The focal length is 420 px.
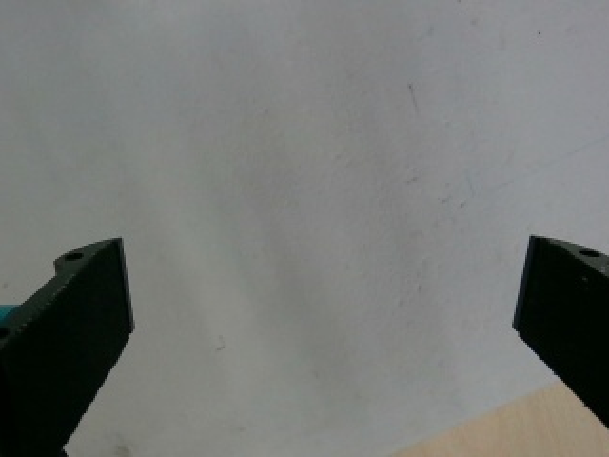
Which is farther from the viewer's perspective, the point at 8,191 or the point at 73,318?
the point at 8,191

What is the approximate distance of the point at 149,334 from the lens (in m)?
0.205

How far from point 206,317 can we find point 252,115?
0.102 meters

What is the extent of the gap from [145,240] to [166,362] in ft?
0.212

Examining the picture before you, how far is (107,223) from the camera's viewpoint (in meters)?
0.192

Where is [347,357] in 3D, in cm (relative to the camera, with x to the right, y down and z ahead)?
(2.2, 6.9, 22.3)

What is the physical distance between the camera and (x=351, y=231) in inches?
8.28

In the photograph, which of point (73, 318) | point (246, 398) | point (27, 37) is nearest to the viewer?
point (73, 318)

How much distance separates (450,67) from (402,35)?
0.028 meters

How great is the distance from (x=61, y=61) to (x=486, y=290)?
0.778 feet

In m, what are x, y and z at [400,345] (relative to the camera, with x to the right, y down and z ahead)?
(0.051, 0.063, 0.226)

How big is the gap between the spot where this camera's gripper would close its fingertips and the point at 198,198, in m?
0.101

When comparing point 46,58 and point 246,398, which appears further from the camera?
point 246,398

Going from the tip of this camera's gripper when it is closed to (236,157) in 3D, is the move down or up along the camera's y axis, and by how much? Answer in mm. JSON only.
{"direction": "up", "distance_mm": 40}

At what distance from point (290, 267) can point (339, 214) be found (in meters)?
0.036

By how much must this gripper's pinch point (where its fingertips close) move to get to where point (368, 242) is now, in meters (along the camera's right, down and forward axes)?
(0.031, 0.001, 0.100)

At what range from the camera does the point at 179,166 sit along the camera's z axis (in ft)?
0.631

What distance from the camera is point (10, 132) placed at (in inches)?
7.03

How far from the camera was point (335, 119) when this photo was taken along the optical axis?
0.199 m

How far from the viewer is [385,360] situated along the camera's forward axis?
8.91 inches

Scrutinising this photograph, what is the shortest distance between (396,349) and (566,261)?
0.151 m

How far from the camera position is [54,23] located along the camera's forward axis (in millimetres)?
174

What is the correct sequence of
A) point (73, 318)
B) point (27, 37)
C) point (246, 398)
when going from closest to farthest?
point (73, 318) → point (27, 37) → point (246, 398)

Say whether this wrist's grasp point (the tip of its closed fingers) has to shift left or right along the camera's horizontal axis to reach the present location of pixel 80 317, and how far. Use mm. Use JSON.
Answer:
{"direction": "left", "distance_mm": 44}

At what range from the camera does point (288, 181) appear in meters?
0.201

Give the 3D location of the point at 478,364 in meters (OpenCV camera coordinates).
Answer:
(0.096, 0.075, 0.235)
